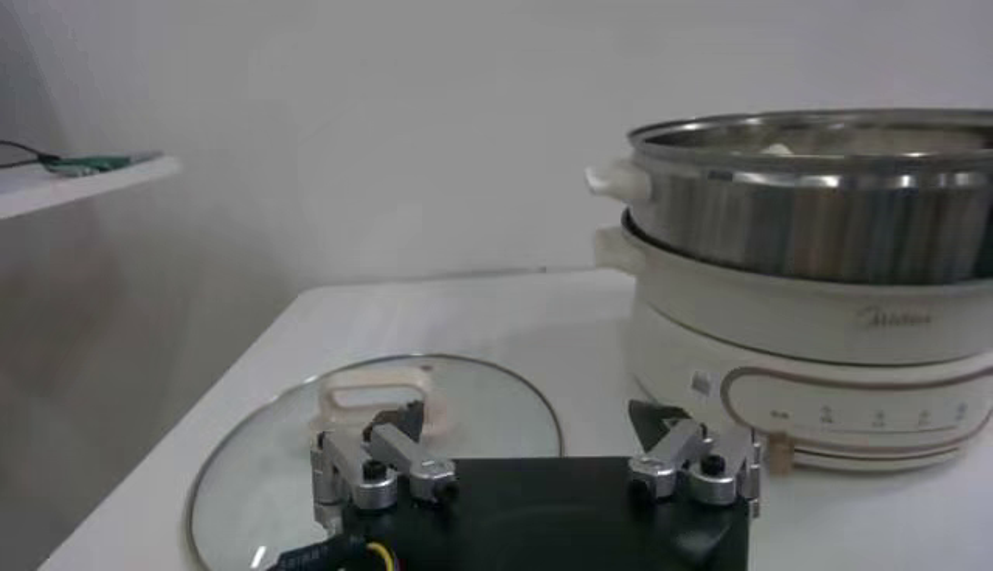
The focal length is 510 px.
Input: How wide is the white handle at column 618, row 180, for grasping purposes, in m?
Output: ~0.047 m
